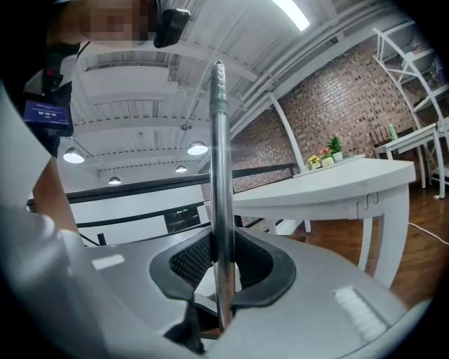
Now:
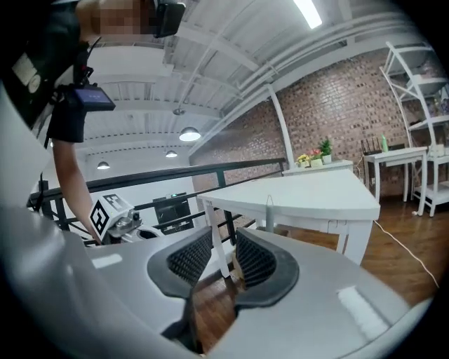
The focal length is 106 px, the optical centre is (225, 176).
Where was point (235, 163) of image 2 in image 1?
[244, 170]
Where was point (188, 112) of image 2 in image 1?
[195, 127]
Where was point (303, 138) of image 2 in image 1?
[310, 140]
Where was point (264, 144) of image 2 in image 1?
[272, 152]
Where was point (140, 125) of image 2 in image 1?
[150, 142]
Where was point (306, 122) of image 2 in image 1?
[312, 124]
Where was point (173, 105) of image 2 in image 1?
[180, 121]
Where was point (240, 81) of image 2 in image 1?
[242, 93]
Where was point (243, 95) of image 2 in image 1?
[246, 106]
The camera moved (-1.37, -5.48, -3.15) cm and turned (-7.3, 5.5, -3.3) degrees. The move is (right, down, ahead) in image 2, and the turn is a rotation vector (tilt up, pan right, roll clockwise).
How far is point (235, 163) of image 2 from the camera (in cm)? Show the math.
Same point in image 1: (244, 170)
Lens distortion: small
With the camera's turn undone = (244, 170) rotated by (7.3, -5.5, 3.3) degrees = (235, 157)
Shift in y = 157 - 163 = -6 px, too small to triangulate
Depth ≈ 112.7 cm
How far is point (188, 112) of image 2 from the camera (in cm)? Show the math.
Same point in image 1: (195, 127)
Lens distortion: too large to triangulate
Depth ≈ 244.0 cm
